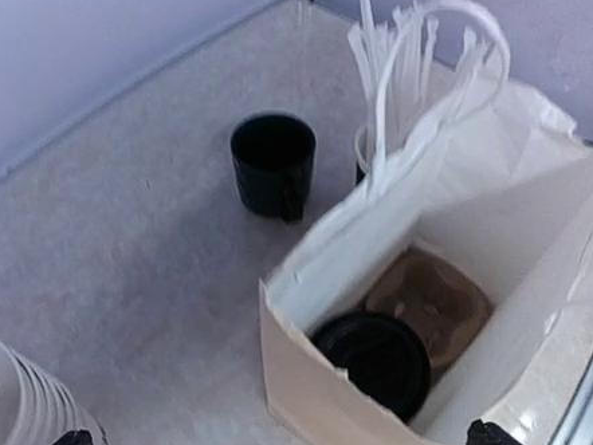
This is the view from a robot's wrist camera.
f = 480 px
How far is the spot at pixel (533, 30) from me, looking through this camera, in inches?
I'd say 25.6 inches.

Which is further into the scene, the spot at pixel (366, 50) or the spot at pixel (510, 32)?
The spot at pixel (510, 32), by depth.

In terms of distance to the camera, which is greater: the spot at pixel (487, 224) or the spot at pixel (101, 136)?
The spot at pixel (101, 136), by depth.

How far from the spot at pixel (101, 136) is the brown tray near (436, 300), in inches?
About 19.0 inches apart.

What's the distance from my viewpoint to the brown tray near (436, 300), in inches?
Roughly 18.2 inches.

Please compute the straight-line distance between the spot at pixel (533, 30) and the spot at pixel (561, 204). Answer in inches.
About 19.3 inches apart.

